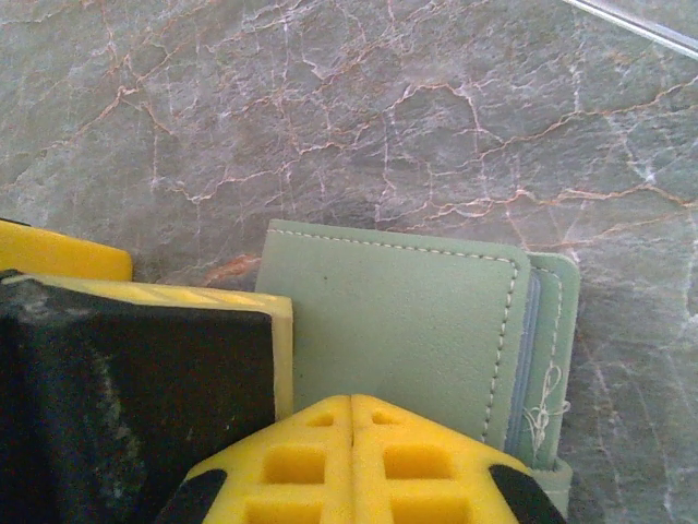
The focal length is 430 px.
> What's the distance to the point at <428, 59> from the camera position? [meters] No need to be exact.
It's 0.12 meters away.
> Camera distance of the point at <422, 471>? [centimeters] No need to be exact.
Approximately 7 centimeters.
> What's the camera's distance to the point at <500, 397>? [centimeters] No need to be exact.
9 centimeters or so.
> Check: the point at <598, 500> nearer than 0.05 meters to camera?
No.
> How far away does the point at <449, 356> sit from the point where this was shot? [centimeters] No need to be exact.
9 centimeters, roughly.
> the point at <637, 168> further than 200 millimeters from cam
No.
